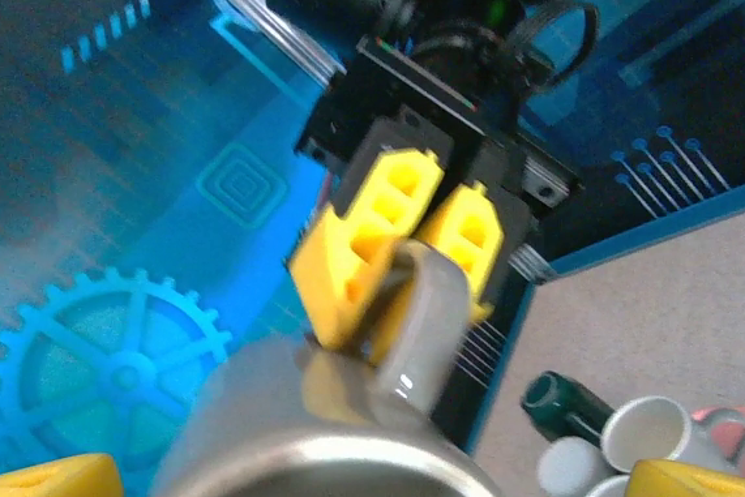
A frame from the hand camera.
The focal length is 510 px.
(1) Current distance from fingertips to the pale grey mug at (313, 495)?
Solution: 3.0 centimetres away.
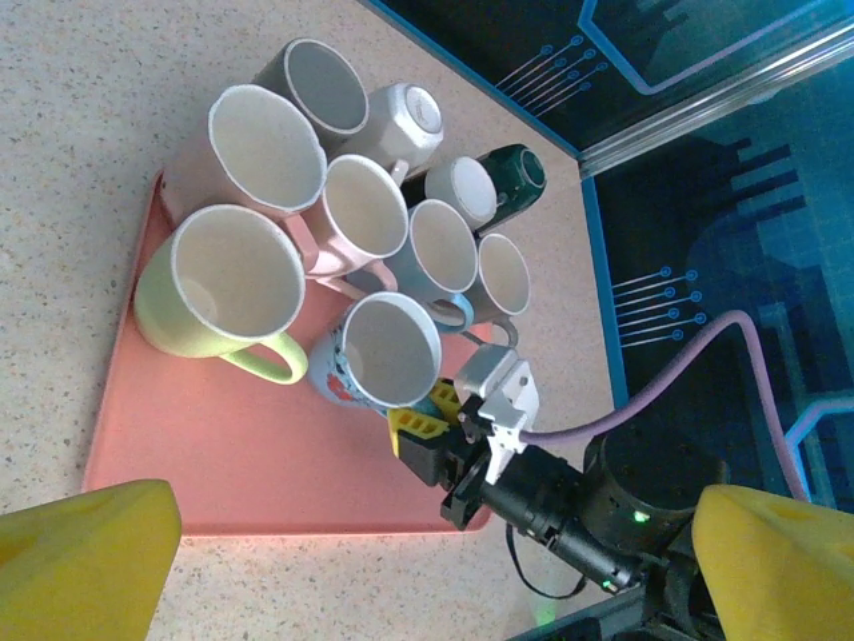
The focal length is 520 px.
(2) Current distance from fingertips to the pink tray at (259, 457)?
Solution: 32.8 centimetres away.
